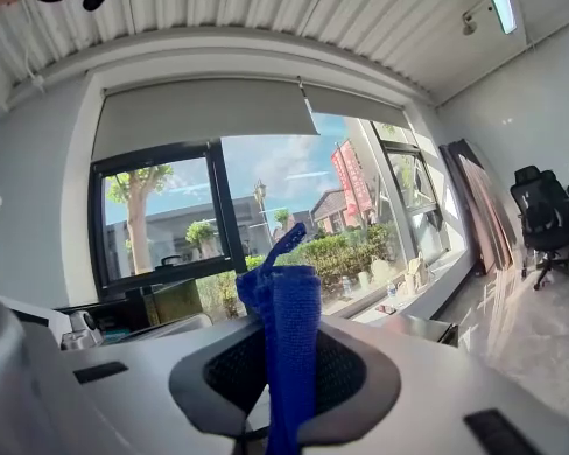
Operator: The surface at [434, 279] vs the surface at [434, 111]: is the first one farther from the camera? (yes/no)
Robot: No
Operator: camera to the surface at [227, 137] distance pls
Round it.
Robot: Approximately 1.1m
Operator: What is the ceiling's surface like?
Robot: Ridged, corrugated panels
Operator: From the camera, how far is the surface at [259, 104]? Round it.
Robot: Approximately 1.2m
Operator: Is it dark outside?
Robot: No, it's bright daylight outside.
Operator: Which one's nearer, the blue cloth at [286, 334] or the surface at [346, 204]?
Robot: The blue cloth at [286, 334]
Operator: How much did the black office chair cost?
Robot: Can't tell from the photo
